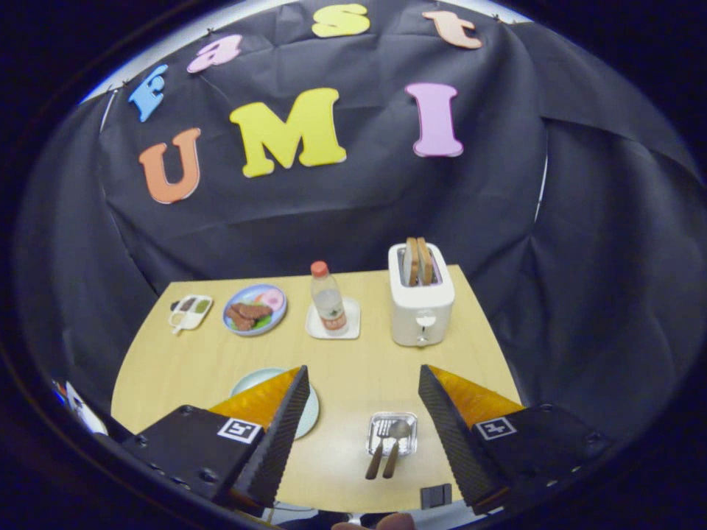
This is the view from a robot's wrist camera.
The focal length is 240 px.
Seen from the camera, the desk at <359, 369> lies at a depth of 0.46 m.
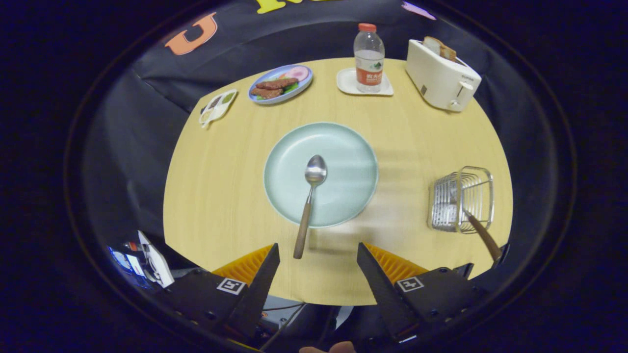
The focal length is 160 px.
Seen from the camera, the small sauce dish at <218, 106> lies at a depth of 0.42 m.
